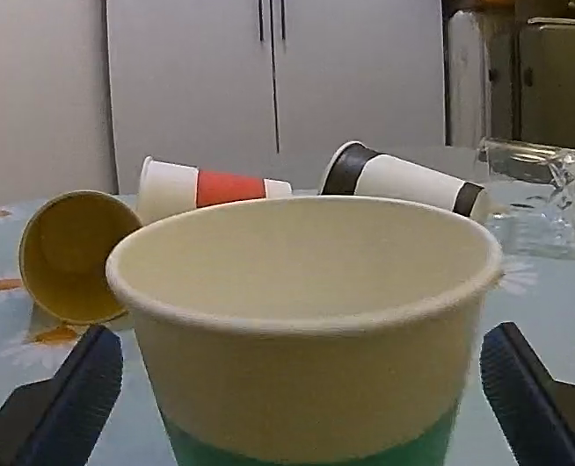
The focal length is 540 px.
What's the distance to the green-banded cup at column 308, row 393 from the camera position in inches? 3.0 inches
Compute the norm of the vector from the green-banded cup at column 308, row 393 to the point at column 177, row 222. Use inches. 2.2 inches
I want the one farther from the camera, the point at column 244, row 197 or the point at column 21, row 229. The point at column 21, row 229
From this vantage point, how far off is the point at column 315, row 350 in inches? 2.8 inches
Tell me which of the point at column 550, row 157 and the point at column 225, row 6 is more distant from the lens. The point at column 225, row 6
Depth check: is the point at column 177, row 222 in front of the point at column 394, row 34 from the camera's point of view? Yes
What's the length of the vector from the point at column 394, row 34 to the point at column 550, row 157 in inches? 50.0 inches
